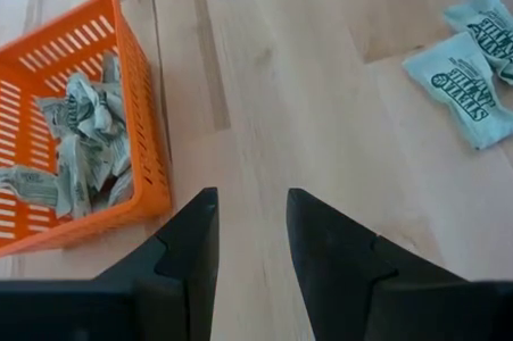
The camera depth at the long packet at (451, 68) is 19.3 cm.
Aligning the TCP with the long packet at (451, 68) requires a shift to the right.
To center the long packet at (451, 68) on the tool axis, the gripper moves 11.1 cm to the right and 2.5 cm up.
